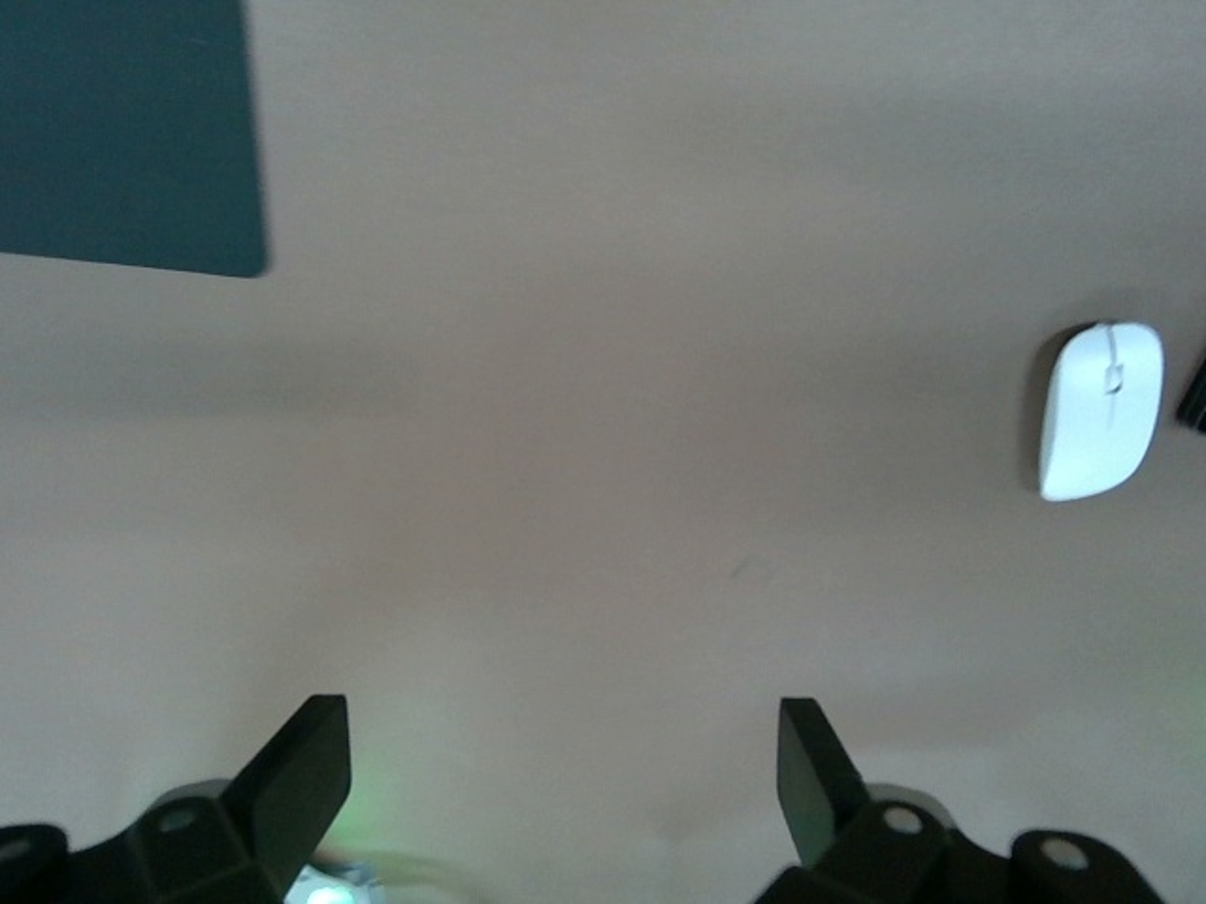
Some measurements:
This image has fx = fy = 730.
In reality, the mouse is 64 millimetres wide.
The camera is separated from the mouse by 402 millimetres.
